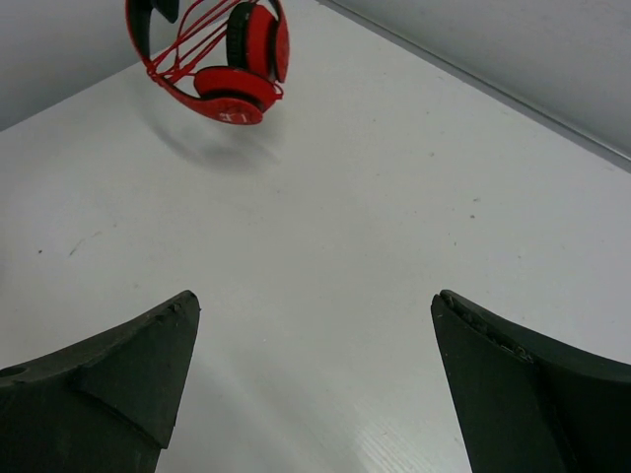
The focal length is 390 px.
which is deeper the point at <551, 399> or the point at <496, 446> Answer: The point at <496, 446>.
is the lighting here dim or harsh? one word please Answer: dim
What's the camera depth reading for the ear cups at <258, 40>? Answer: 39 cm.
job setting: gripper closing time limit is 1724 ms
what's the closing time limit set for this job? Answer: 1724 ms
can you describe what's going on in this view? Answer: a pair of red and black headphones with a tangled red cord is near the top left, over a pale, slightly marked surface. two dark gripper fingers reach in from the bottom corners, with nothing between them.
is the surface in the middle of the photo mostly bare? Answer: yes, mostly bare
